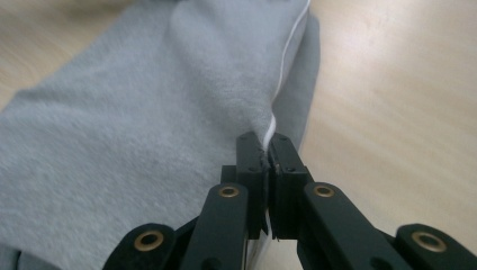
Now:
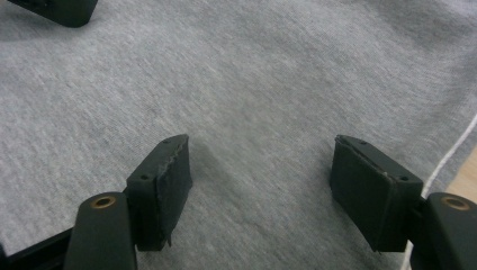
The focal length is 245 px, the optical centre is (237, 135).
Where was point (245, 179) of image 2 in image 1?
[161, 93]
